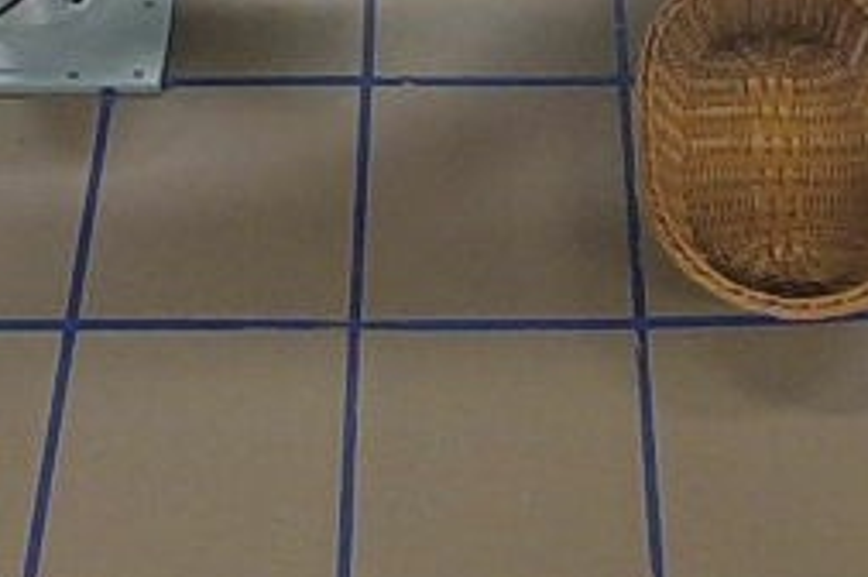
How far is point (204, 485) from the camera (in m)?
0.999
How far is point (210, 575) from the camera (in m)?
0.963
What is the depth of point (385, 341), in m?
1.054
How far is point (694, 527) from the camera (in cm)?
97.9
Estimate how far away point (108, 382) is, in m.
1.038
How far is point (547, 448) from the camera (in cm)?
100.9
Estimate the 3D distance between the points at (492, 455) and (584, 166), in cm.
27.4
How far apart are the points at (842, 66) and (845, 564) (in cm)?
44.1
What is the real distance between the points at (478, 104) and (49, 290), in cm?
40.8
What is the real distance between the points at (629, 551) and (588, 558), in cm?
3.2
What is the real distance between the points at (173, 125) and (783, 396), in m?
0.588
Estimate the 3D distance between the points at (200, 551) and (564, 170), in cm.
43.9
